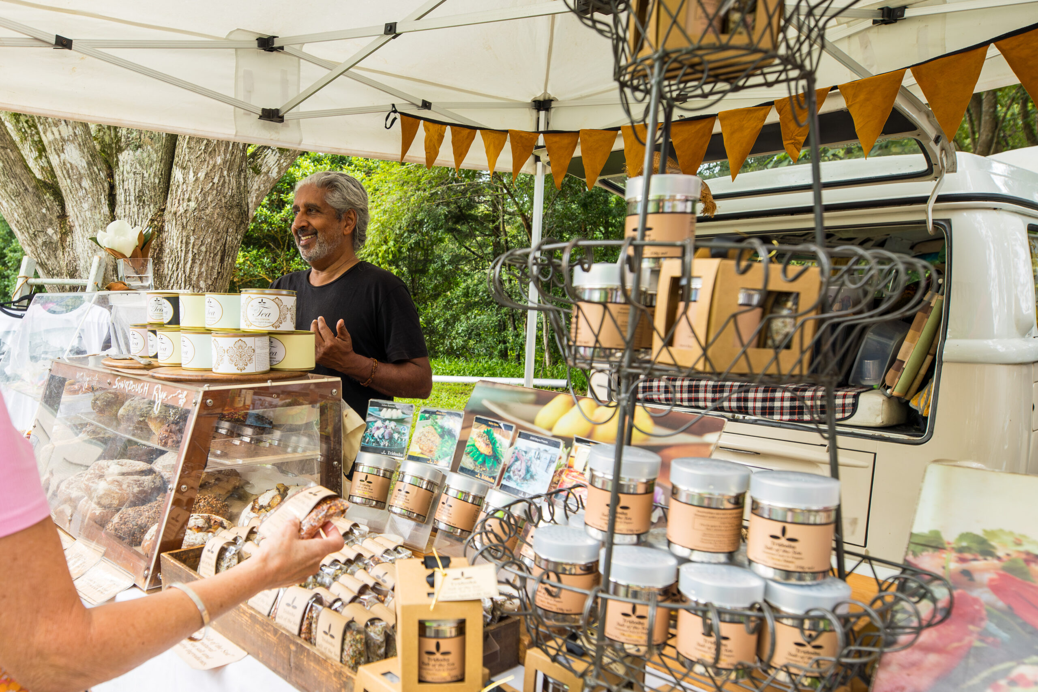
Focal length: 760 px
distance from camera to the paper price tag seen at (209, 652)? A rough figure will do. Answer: 102 cm
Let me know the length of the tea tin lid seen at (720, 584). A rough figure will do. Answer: 8 cm
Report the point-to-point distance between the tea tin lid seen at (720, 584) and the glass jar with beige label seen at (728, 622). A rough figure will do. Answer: 3 cm
